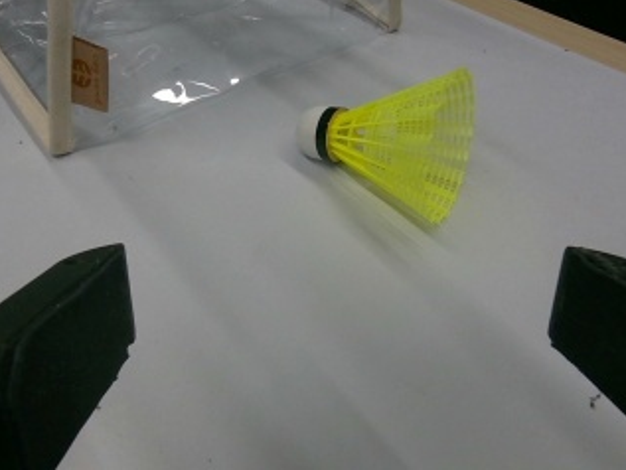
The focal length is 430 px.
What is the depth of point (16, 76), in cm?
25.1
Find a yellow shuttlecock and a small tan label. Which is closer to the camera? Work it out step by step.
Yellow shuttlecock: at (397, 139), depth ≈ 17.4 cm
Small tan label: at (89, 56), depth ≈ 19.7 cm
Depths: 17.4 < 19.7
Answer: yellow shuttlecock
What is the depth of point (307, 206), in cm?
20.1
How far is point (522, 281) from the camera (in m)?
0.17
